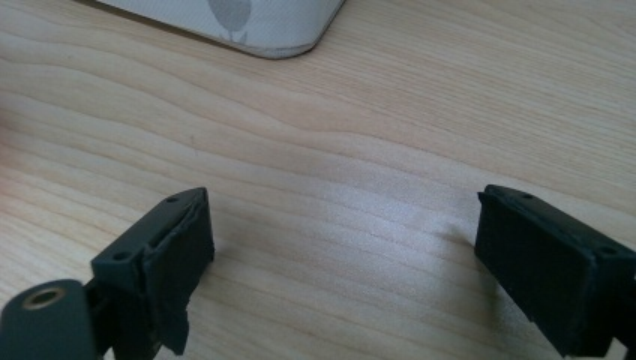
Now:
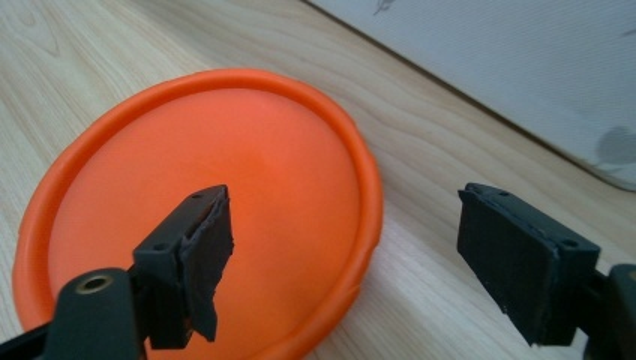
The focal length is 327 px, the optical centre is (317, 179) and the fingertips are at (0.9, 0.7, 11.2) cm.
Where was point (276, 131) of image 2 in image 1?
out of view
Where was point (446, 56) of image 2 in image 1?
out of view
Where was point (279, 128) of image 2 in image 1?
out of view
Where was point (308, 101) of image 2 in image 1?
out of view
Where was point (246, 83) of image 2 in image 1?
out of view
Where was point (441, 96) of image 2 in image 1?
[89, 17]
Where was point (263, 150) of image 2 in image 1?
out of view
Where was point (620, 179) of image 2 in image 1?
[255, 45]
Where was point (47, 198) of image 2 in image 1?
out of view
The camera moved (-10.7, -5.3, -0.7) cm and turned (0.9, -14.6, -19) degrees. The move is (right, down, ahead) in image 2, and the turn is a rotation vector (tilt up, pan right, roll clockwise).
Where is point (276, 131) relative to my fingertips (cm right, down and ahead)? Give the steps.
Same point in image 1: out of view, so can't triangulate
Estimated depth ≈ 16.9 cm
Right of the camera = (x − centre x) × depth / focal length = (276 − 317) × 16.9 / 327 = -2.1 cm
Down from the camera = (y − centre y) × depth / focal length = (131 − 179) × 16.9 / 327 = -2.5 cm
Offset = (right, down, depth) − fingertips = (-2.1, -2.5, 16.9) − (0.9, 0.7, 11.2) = (-3.0, -3.2, 5.7) cm
Would the fingertips close on that exact spot? no
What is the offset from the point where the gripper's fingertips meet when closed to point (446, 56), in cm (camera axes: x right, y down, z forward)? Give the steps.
Same point in image 1: out of view, so can't triangulate
Estimated depth ≈ 17.0 cm
Right of the camera = (x − centre x) × depth / focal length = (446 − 317) × 17.0 / 327 = 6.7 cm
Down from the camera = (y − centre y) × depth / focal length = (56 − 179) × 17.0 / 327 = -6.4 cm
Offset = (right, down, depth) − fingertips = (6.7, -6.4, 17.0) − (0.9, 0.7, 11.2) = (5.8, -7.1, 5.8) cm
Would the fingertips close on that exact spot? no
